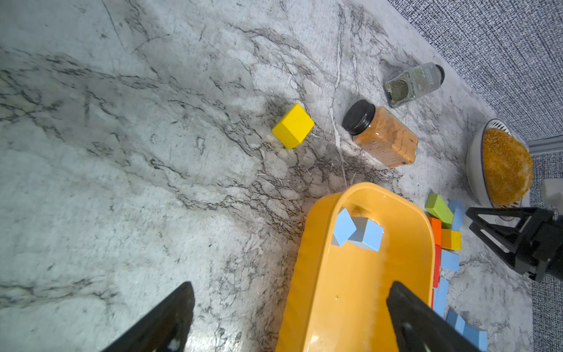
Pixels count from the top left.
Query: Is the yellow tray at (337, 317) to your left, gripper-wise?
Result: No
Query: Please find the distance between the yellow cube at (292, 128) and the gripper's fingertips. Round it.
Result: Approximately 0.14 metres
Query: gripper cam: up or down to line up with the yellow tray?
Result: Down
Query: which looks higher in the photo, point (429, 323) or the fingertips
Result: The fingertips
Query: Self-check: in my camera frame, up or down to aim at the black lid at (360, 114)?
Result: Up
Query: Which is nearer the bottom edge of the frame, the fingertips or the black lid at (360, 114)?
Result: The fingertips
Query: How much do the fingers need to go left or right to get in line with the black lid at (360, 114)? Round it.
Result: Right 0.09 metres
